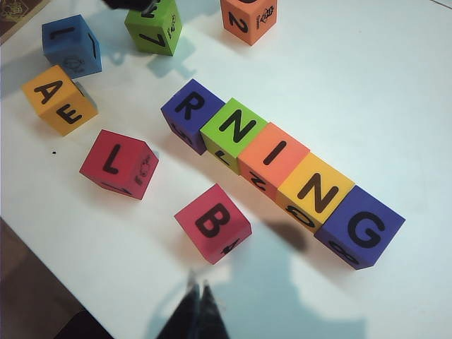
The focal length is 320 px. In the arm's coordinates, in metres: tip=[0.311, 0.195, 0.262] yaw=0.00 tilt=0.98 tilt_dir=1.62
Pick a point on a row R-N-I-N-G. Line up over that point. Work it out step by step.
Row R-N-I-N-G: at (282, 173)
Where the gripper would land: (240, 308)
Gap right in the picture ≈ 0.042 m
Gap up in the picture ≈ 0.116 m
Picture right, in the arm's axes = (cos(yaw), sin(yaw)) = (cos(0.00), sin(0.00)) = (1.000, 0.000)
Picture up, in the arm's axes = (-sin(yaw), cos(yaw)) = (0.000, 1.000)
Move = gap right · picture right + gap up · picture up = 0.042 · (1.000, 0.000) + 0.116 · (0.000, 1.000) = (0.042, 0.116) m
Target = tip + move = (0.311, 0.195) + (0.042, 0.116) = (0.353, 0.311) m
Distance to move = √(0.042² + 0.116²) = 0.123 m
Lined up before the move (within 0.02 m)? 0.123 ≥ 0.02, so no
